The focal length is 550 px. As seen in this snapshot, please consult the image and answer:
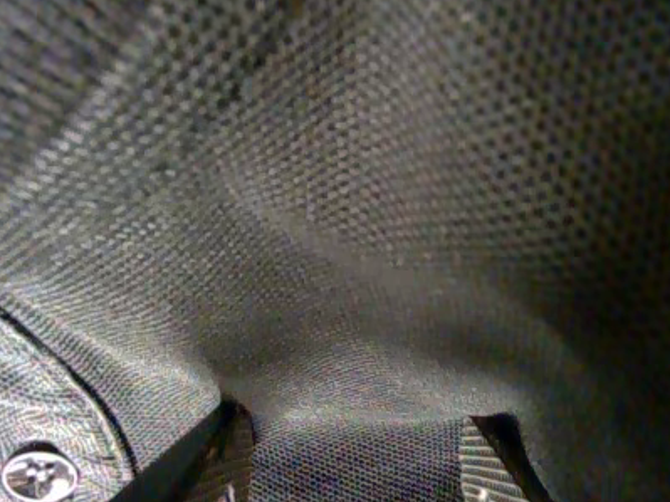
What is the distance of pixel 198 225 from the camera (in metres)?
0.078

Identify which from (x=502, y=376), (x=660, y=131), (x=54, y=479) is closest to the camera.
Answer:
(x=660, y=131)

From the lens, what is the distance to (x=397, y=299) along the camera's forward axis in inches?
3.26

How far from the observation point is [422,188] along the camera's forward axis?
6.8 cm

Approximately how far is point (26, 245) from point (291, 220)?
0.038m

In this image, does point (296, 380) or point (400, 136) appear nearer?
point (400, 136)

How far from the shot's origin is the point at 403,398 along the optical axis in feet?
0.324

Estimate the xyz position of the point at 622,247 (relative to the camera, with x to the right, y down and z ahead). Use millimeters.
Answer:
(34, 0, 63)

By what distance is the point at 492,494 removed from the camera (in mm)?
79

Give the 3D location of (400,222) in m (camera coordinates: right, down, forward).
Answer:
(0.009, -0.004, 0.072)

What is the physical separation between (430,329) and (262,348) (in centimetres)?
2.9

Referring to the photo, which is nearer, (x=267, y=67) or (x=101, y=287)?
(x=267, y=67)

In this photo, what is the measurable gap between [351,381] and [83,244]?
0.050 m

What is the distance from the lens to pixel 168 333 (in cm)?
9.1

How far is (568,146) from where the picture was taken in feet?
0.199

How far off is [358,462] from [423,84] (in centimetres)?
7.5

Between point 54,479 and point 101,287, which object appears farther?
point 54,479

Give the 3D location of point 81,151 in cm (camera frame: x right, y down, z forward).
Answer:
(-3.2, -1.2, 6.8)

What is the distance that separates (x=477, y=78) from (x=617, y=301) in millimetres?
32

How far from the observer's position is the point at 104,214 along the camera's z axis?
7.5 cm

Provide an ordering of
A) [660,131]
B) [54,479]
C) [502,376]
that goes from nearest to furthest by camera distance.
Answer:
[660,131] → [502,376] → [54,479]

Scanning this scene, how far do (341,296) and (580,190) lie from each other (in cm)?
3.9

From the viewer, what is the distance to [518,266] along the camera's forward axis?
6.9cm
